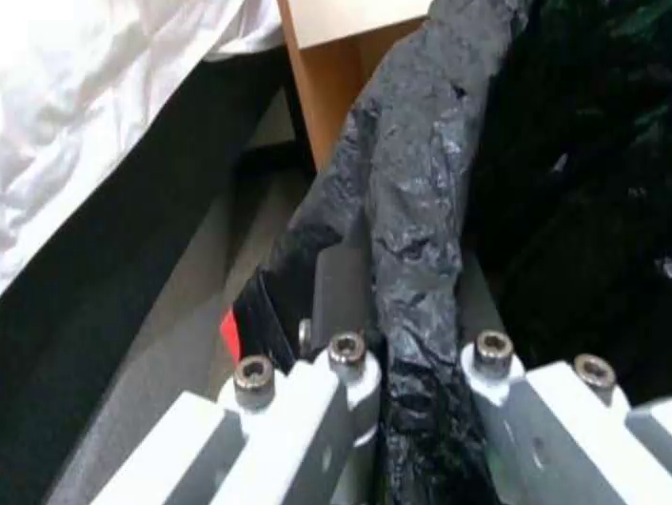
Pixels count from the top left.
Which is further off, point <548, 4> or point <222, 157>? point <222, 157>
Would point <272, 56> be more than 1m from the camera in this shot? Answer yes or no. no
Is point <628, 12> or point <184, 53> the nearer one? point <628, 12>
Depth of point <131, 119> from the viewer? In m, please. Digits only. 0.338
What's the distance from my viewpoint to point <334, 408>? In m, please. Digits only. 0.087
